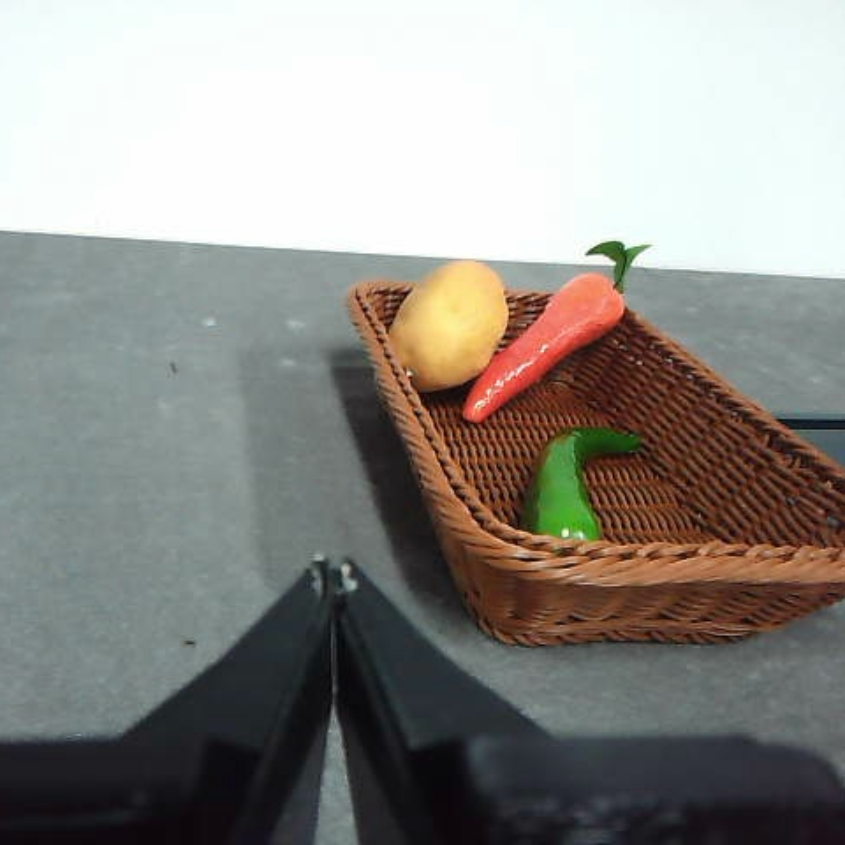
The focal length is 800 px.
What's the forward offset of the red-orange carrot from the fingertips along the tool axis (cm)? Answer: 35.9
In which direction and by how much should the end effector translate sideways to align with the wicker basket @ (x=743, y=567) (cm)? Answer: right by 14.6
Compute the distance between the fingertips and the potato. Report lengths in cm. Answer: 33.7
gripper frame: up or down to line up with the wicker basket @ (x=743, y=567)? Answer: down
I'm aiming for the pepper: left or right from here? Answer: right
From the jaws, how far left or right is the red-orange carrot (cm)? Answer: right by 12.9
